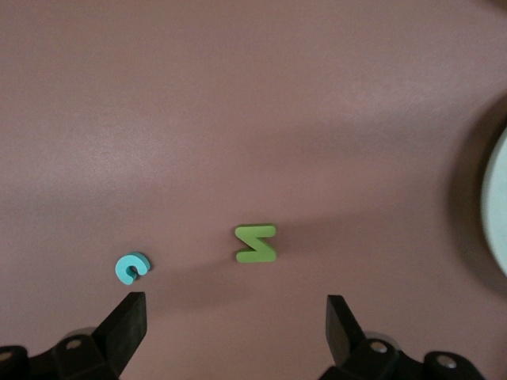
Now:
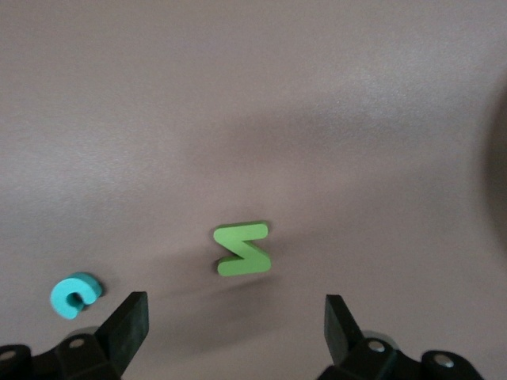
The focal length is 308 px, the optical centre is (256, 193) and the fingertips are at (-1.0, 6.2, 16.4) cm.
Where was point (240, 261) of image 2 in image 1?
[253, 252]
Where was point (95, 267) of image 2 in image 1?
[146, 248]
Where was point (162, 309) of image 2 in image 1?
[193, 283]
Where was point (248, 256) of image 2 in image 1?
[259, 249]
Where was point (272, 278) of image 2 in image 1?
[277, 266]
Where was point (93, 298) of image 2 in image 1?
[144, 271]
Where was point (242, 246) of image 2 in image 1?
[255, 241]
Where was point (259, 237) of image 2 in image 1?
[269, 235]
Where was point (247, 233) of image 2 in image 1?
[260, 231]
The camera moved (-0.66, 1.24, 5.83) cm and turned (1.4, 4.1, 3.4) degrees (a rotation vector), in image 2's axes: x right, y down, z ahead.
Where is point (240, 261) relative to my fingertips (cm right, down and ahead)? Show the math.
In image 1: (253, 252)
Lens distortion: small
Corrected for the turn = (253, 252) rotated by (-1.4, -4.1, -3.4) degrees = (235, 261)
Parallax in x = 235 - 240 = -5 px, too small to triangulate
Depth ~ 18.3 cm
Right of the camera = (x - centre x) * depth / focal length = (240 - 256) * 18.3 / 308 = -1.0 cm
Down from the camera = (y - centre y) * depth / focal length = (261 - 193) * 18.3 / 308 = 4.0 cm
From the fingertips = (right, down, depth) - fingertips = (-1.0, 4.0, 18.3) - (-1.0, 6.2, 16.4) = (0.0, -2.2, 1.9) cm
Would the fingertips close on that exact spot? no
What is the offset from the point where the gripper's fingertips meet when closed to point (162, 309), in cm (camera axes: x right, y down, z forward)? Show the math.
In image 1: (193, 283)
Lens distortion: small, but the shift is too small to rely on once the turn is undone
Depth ~ 19.1 cm
Right of the camera = (x - centre x) * depth / focal length = (162 - 256) * 19.1 / 308 = -5.8 cm
Down from the camera = (y - centre y) * depth / focal length = (309 - 193) * 19.1 / 308 = 7.2 cm
From the fingertips = (right, down, depth) - fingertips = (-5.8, 7.2, 19.1) - (-1.0, 6.2, 16.4) = (-4.8, 1.0, 2.7) cm
Would the fingertips close on that exact spot? no
